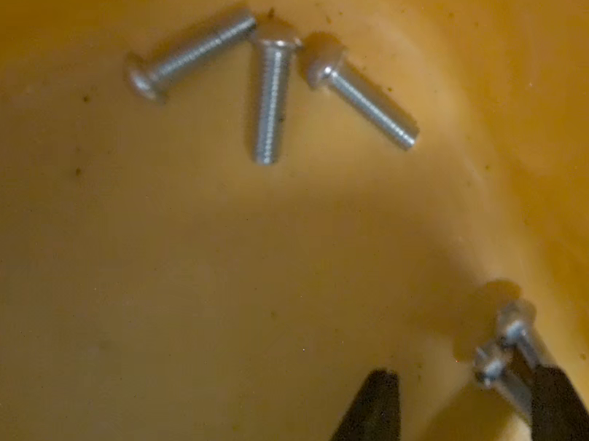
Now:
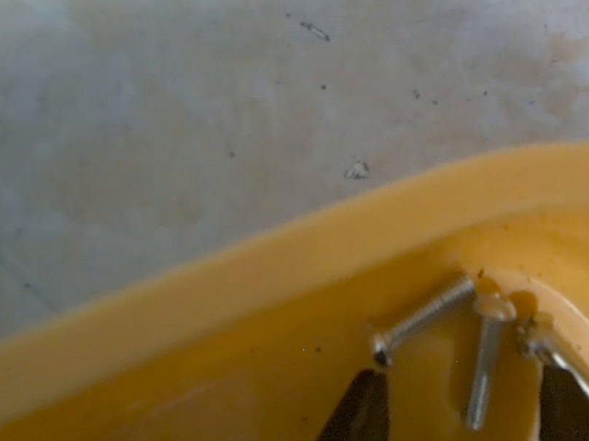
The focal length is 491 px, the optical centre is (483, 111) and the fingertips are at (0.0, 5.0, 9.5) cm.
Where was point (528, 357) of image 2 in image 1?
[319, 90]
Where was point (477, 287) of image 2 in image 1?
[257, 25]
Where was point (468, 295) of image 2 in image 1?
[244, 31]
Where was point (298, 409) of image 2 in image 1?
[70, 162]
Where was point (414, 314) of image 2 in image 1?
[186, 51]
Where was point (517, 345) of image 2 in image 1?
[307, 78]
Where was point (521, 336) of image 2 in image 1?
[306, 67]
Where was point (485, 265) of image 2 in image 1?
[278, 5]
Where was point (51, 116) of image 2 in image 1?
out of view
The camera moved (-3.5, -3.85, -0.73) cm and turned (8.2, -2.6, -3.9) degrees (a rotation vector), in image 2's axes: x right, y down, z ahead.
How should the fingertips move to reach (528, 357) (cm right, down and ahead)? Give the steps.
Same point in image 1: (319, 90)
Lens distortion: small, but non-square pixels can throw off triangulation
Estimated depth: about 10.0 cm
Right of the camera: about 0.9 cm
Down from the camera: about 4.7 cm
Offset = (right, down, depth) - fingertips = (0.9, 4.7, 10.0) - (0.0, 5.0, 9.5) = (0.9, -0.3, 0.5) cm
Between the fingers? maybe
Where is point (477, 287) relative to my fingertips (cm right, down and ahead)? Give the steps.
Same point in image 1: (257, 25)
Lens distortion: small
Corrected for the turn = (257, 25) rotated by (-8.2, 2.6, 3.9) degrees = (291, 83)
Disparity in y = 83 - 287 = -204 px
Pixels from centre = 83 - 111 = -28 px
Depth = (focal length * move down - pixels from centre * move ahead) / disparity = (491 * (-3.85) - (-28) * (-0.73)) / (-204) = (-1890.35 - 20.44) / (-204) = -1910.79 / (-204) = 9.4 cm
Right of the camera: about -0.1 cm
Down from the camera: about 3.1 cm
Offset = (right, down, depth) - fingertips = (-0.1, 3.1, 9.4) - (0.0, 5.0, 9.5) = (-0.1, -1.9, -0.1) cm
Between the fingers? maybe
